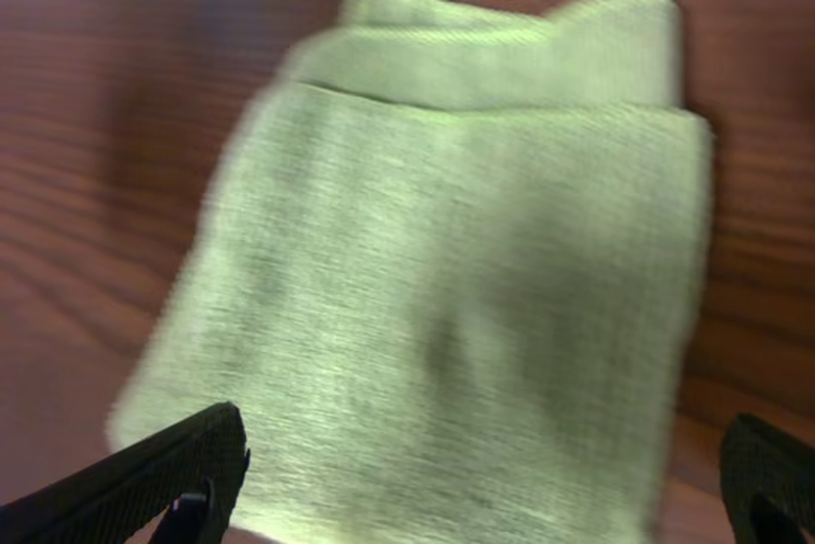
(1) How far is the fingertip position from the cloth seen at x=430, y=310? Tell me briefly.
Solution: The cloth seen at x=430, y=310 is located 2.9 in from the end effector's fingertips.
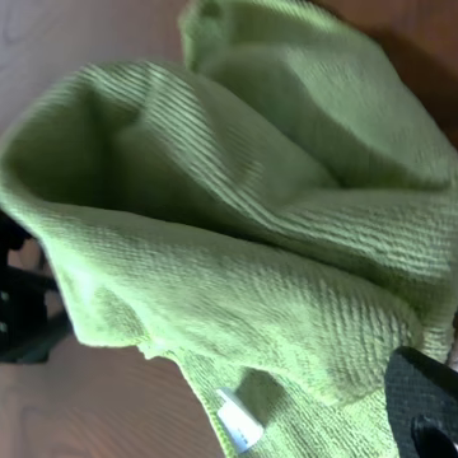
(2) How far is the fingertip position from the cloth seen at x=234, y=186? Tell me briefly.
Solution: The cloth seen at x=234, y=186 is located 2.1 in from the end effector's fingertips.
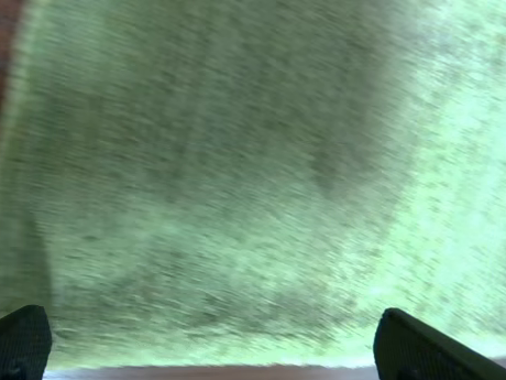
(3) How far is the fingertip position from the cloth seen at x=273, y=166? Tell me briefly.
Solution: The cloth seen at x=273, y=166 is located 2.5 in from the end effector's fingertips.
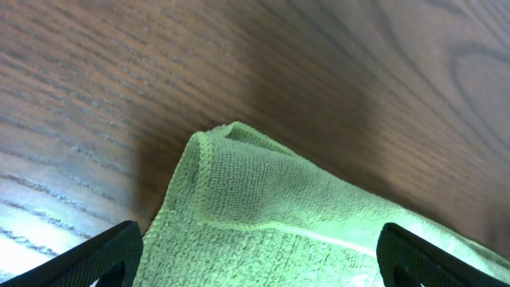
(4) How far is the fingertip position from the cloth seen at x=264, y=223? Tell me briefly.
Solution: The cloth seen at x=264, y=223 is located 1.5 in from the end effector's fingertips.
